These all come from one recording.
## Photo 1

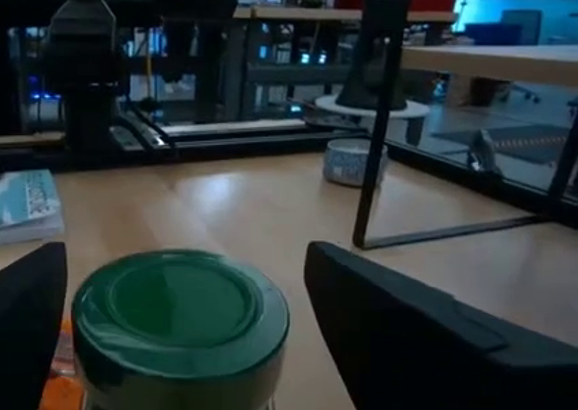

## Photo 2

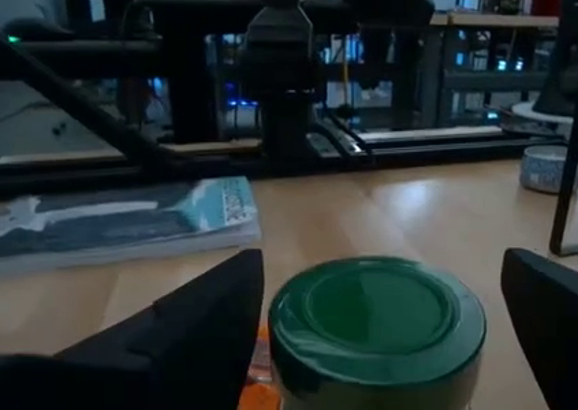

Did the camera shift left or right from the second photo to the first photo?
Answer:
right
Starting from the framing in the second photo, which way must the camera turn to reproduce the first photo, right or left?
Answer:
right
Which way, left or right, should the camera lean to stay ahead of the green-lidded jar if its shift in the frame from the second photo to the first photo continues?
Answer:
left
